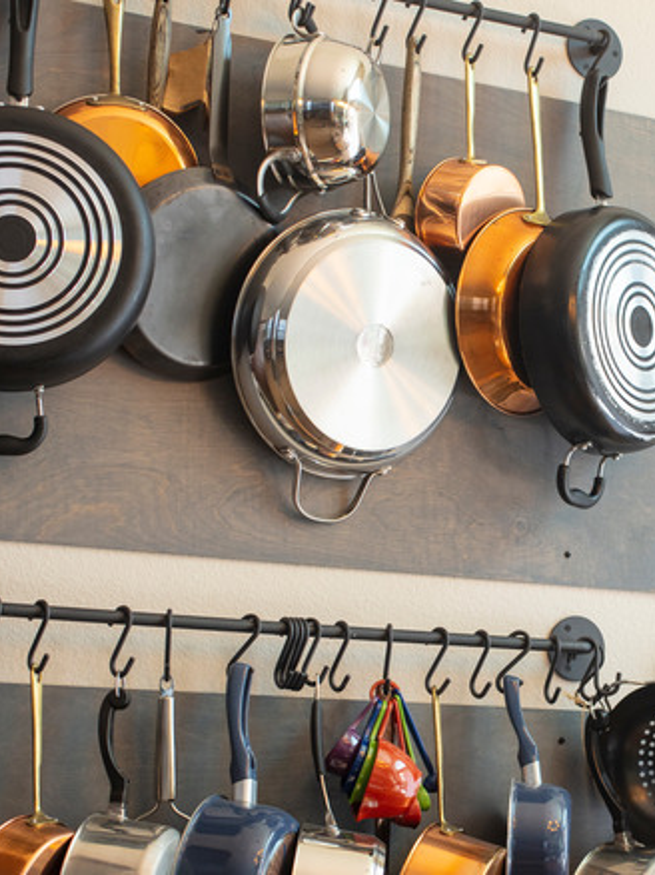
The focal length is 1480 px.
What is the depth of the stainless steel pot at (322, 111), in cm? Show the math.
Opposite edges: (297, 4), (287, 211)
True size ≈ 22.4 cm
Size in pixels = √((297 − 287)² + (211 − 4)²) = 207 px
Distance = focal length × true size ÷ size in pixels = 1480 × 22.4 ÷ 207 = 160.2 cm
